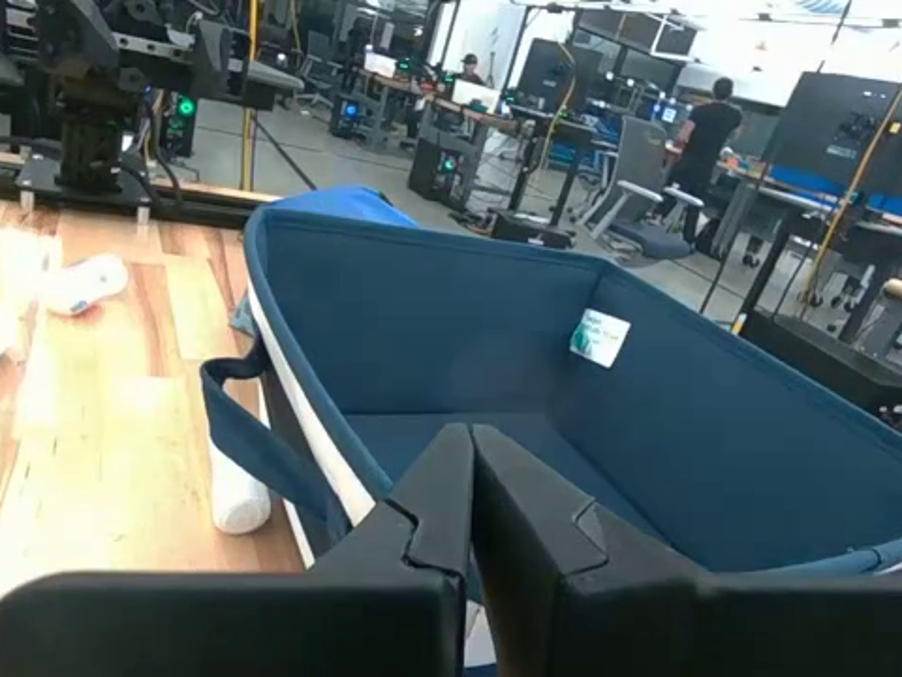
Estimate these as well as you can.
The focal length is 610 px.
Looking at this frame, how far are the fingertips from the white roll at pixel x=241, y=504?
Around 0.215m.
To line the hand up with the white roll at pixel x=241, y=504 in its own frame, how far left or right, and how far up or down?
0.096m left, 0.121m down.
